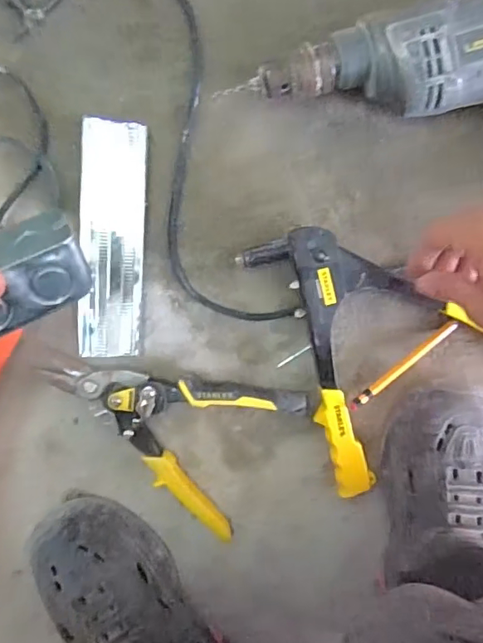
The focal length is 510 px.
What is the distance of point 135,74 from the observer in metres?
0.447

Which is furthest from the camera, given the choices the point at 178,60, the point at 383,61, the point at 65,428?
the point at 65,428

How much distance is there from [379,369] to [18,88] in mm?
408

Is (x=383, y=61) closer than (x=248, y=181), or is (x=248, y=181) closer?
(x=383, y=61)

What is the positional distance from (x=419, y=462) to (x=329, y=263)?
19.5cm

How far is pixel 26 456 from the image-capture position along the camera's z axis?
19.30 inches

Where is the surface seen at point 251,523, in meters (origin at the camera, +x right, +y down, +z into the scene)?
(0.009, 0.199, 0.505)

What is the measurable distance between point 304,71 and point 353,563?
0.453 m

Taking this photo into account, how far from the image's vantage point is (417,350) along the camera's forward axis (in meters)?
0.466

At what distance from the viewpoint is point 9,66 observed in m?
0.439

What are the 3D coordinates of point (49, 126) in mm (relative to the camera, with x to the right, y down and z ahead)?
(-168, -171, 450)

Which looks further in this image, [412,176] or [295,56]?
[412,176]

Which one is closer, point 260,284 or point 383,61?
point 383,61

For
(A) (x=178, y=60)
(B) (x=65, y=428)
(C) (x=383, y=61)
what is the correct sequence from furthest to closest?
(B) (x=65, y=428) > (A) (x=178, y=60) > (C) (x=383, y=61)

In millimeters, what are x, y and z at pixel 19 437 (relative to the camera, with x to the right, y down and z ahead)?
(-210, 110, 486)

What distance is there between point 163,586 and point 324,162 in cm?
41.8

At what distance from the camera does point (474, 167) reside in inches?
18.35

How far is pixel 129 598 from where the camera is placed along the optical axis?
1.498ft

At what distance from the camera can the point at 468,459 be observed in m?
0.445

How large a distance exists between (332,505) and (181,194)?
0.328 m

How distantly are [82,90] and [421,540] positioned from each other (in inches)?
19.34

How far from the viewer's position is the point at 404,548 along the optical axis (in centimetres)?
46.3

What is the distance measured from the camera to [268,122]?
44.9 centimetres
